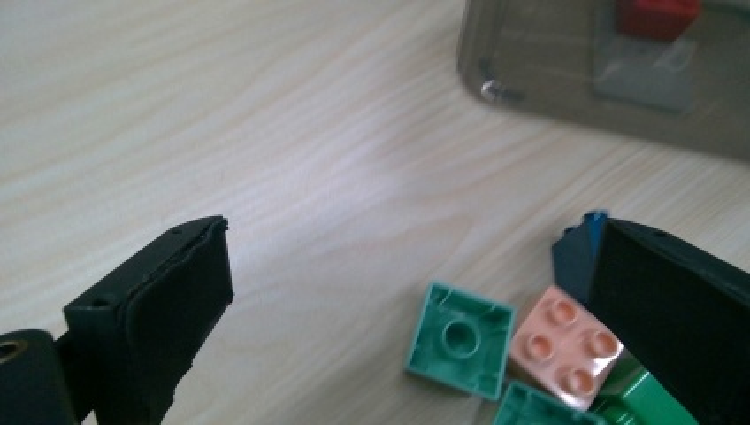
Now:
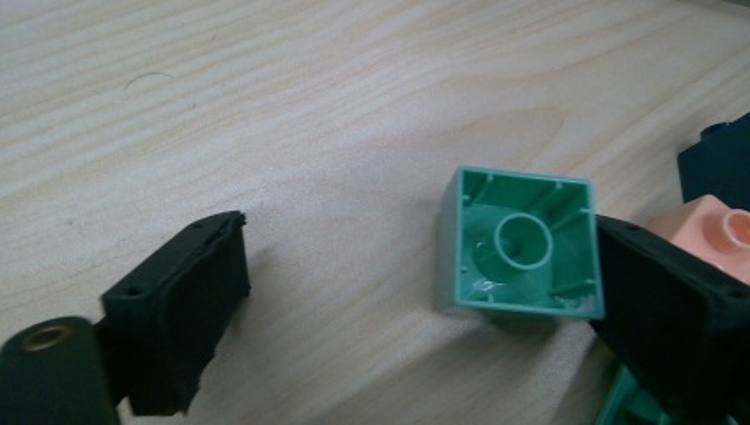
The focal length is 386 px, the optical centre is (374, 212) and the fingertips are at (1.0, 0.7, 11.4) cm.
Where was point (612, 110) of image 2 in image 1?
[506, 214]
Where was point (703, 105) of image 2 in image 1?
[570, 206]
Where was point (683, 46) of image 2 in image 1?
[558, 161]
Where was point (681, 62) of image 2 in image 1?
[556, 174]
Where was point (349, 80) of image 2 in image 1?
[319, 204]
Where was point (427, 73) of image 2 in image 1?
[374, 195]
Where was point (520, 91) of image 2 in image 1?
[441, 204]
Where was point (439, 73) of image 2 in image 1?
[383, 194]
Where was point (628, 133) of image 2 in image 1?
[517, 232]
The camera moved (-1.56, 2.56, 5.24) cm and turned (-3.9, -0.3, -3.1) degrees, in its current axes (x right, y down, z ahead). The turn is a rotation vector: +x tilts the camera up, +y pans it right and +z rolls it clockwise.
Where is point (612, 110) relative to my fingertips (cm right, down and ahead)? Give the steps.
In image 1: (506, 214)
Lens distortion: small
With the camera's turn undone = (506, 214) rotated by (3.9, 0.3, 3.1) degrees = (509, 195)
Shift in x = 509 - 612 = -103 px
Pixels from centre = 509 - 374 = 135 px
Depth = (focal length * move right - pixels from centre * move ahead) / shift = (386 * (-1.56) - 135 * 5.24) / (-103) = (-602.16 - 707.4) / (-103) = -1309.56 / (-103) = 12.7 cm
Right of the camera = (x - centre x) * depth / focal length = (612 - 374) * 12.7 / 386 = 7.8 cm
Down from the camera = (y - centre y) * depth / focal length = (110 - 212) * 12.7 / 386 = -3.4 cm
From the fingertips = (right, down, depth) - fingertips = (7.8, -3.4, 12.7) - (1.0, 0.7, 11.4) = (6.8, -4.1, 1.3) cm
Between the fingers? no
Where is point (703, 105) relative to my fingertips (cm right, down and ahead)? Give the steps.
In image 1: (570, 206)
Lens distortion: small
With the camera's turn undone = (570, 206) rotated by (3.9, 0.3, 3.1) degrees = (574, 190)
Shift in x = 574 - 703 = -129 px
Pixels from centre = 574 - 374 = 200 px
Depth = (focal length * move right - pixels from centre * move ahead) / shift = (386 * (-1.56) - 200 * 5.24) / (-129) = (-602.16 - 1048) / (-129) = -1650.16 / (-129) = 12.8 cm
Right of the camera = (x - centre x) * depth / focal length = (703 - 374) * 12.8 / 386 = 10.9 cm
Down from the camera = (y - centre y) * depth / focal length = (105 - 212) * 12.8 / 386 = -3.5 cm
From the fingertips = (right, down, depth) - fingertips = (10.9, -3.5, 12.8) - (1.0, 0.7, 11.4) = (9.9, -4.2, 1.4) cm
Between the fingers? no
